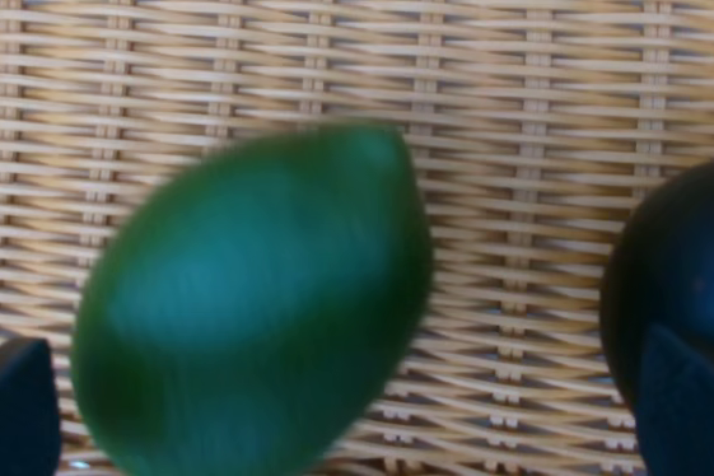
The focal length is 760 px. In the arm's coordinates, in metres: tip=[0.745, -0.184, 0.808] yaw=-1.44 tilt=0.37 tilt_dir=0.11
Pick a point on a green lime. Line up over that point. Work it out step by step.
Green lime: at (253, 298)
Where the gripper would land: (348, 355)
Offset right in the image ≈ -0.015 m
Offset up in the image ≈ 0.010 m
Image right, in the arm's axes = (cos(yaw), sin(yaw)) = (cos(-1.44), sin(-1.44)) = (0.130, -0.991)
Image up, in the arm's axes = (-sin(yaw), cos(yaw)) = (0.991, 0.130)
Move = offset right × image right + offset up × image up = -0.015 × (0.130, -0.991) + 0.010 × (0.991, 0.130) = (0.008, 0.016) m
Goal = tip + move = (0.745, -0.184) + (0.008, 0.016) = (0.753, -0.168) m
Length of the move = √(0.008² + 0.016²) = 0.018 m
Lined up before moving (within 0.02 m)? 0.018 < 0.02, so yes
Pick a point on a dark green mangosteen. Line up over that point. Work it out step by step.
Dark green mangosteen: at (670, 285)
Where the gripper would land: (348, 355)
Offset right in the image ≈ 0.055 m
Offset up in the image ≈ 0.011 m
Image right, in the arm's axes = (cos(yaw), sin(yaw)) = (cos(-1.44), sin(-1.44)) = (0.130, -0.991)
Image up, in the arm's axes = (-sin(yaw), cos(yaw)) = (0.991, 0.130)
Move = offset right × image right + offset up × image up = 0.055 × (0.130, -0.991) + 0.011 × (0.991, 0.130) = (0.018, -0.053) m
Goal = tip + move = (0.745, -0.184) + (0.018, -0.053) = (0.763, -0.237) m
Length of the move = √(0.018² + (-0.053)²) = 0.056 m
Lined up before moving (within 0.02 m)? 0.056 ≥ 0.02, so no
